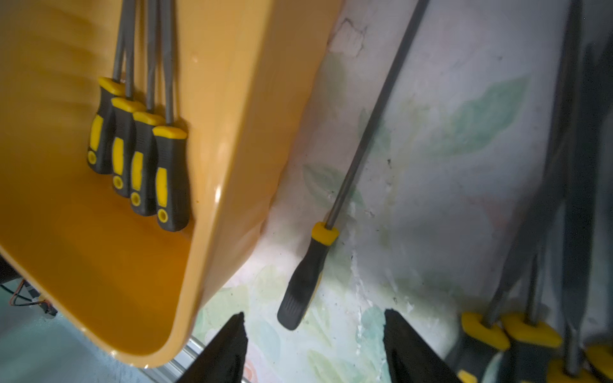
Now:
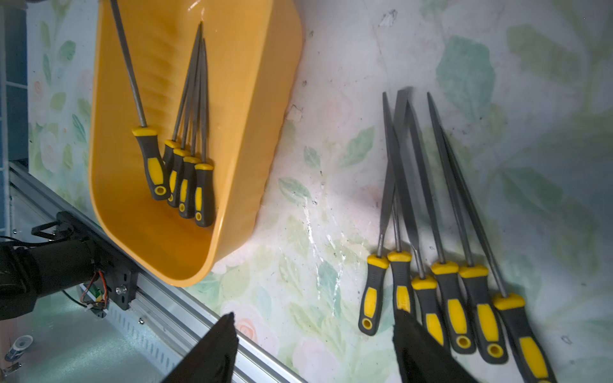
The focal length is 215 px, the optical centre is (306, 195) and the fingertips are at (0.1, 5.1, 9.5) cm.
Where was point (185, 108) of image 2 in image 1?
[135, 15]
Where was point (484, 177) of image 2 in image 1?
out of view
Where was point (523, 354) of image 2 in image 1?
out of view
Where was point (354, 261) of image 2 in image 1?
[429, 316]
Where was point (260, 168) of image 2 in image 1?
[276, 143]
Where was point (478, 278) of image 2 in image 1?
out of view
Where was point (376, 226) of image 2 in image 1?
[488, 270]
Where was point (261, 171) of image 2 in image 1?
[277, 149]
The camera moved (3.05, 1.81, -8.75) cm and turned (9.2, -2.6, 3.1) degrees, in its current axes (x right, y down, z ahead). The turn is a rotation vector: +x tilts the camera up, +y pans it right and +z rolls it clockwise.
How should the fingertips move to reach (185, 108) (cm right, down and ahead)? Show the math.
Match in image 1: (135, 15)
Lens distortion: small
With the camera's turn undone = (135, 15) rotated by (-9.2, 2.6, -3.1) degrees = (159, 79)
Disparity in y = 79 - 108 = -29 px
Pixels from centre = 79 - 195 = -116 px
Depth = (focal length · move down - pixels from centre · move ahead) / disparity = (215 · 1.81 - (-116) · (-8.75)) / (-29) = (389.15 - 1015) / (-29) = -625.85 / (-29) = 21.6 cm
Right of the camera ≈ -12.2 cm
Down from the camera ≈ -8.2 cm
Offset = (right, down, depth) - fingertips = (-12.2, -8.2, 21.6) - (0.1, 5.1, 9.5) = (-12.3, -13.3, 12.1) cm
Between the fingers? no
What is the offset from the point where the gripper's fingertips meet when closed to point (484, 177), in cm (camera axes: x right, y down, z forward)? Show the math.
Match in image 1: out of view, so can't triangulate
Depth by eye ≈ 14.6 cm
Right of the camera = (x - centre x) · depth / focal length = (484 - 306) · 14.6 / 215 = 12.1 cm
Down from the camera = (y - centre y) · depth / focal length = (177 - 195) · 14.6 / 215 = -1.2 cm
Offset = (right, down, depth) - fingertips = (12.1, -1.2, 14.6) - (0.1, 5.1, 9.5) = (12.0, -6.3, 5.1) cm
Between the fingers? no
